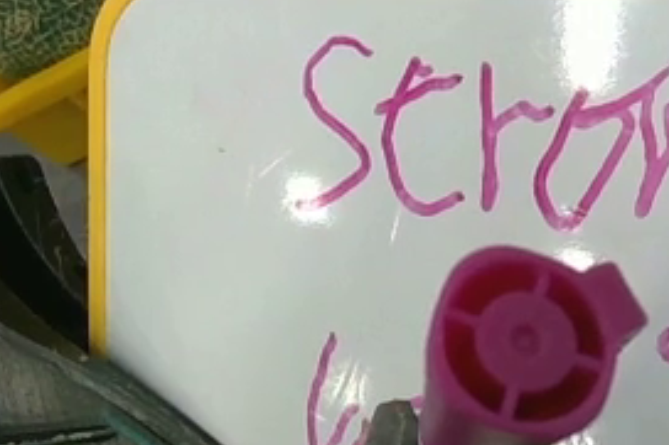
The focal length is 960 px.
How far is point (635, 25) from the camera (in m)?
0.18
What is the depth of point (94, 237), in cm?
25.8
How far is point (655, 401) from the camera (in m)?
0.19
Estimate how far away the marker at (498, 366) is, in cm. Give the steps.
Actual span: about 1.3 cm
Endpoints: (426, 353), (610, 387)
Span in the image = sqrt((610 - 426)^2 + (387 - 353)^2) = 187 px
Distance from the camera = focal length * actual span / span in the image = 960 * 1.3 / 187 = 6.7 cm
